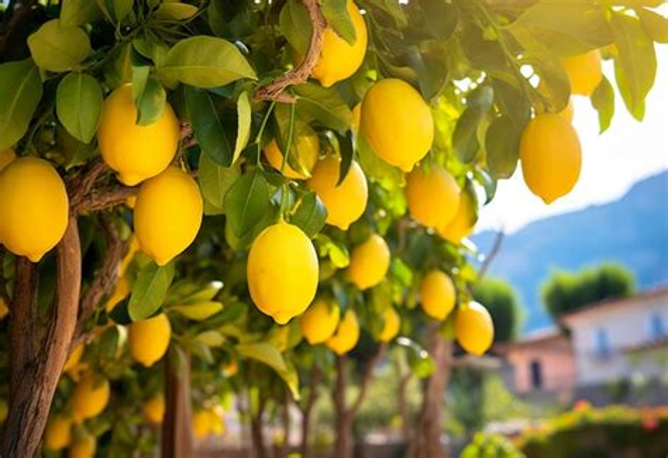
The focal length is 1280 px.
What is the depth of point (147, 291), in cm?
117.2
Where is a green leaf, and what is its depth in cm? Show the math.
Pixel: (633, 62)
Endpoints: (627, 16), (639, 120)
Size in pixels = √((639 - 627)² + (120 - 16)²) = 105 px
Real size ≈ 9.5 cm
Distance = focal length · real size / size in pixels = 1280 · 9.5 / 105 = 115.8 cm
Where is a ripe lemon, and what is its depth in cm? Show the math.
Pixel: (135, 138)
Endpoints: (107, 97), (159, 172)
Size in pixels = √((159 - 107)² + (172 - 97)²) = 91 px
Real size ≈ 7.5 cm
Distance = focal length · real size / size in pixels = 1280 · 7.5 / 91 = 105.5 cm
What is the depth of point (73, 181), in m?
1.18
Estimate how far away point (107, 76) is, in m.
1.12
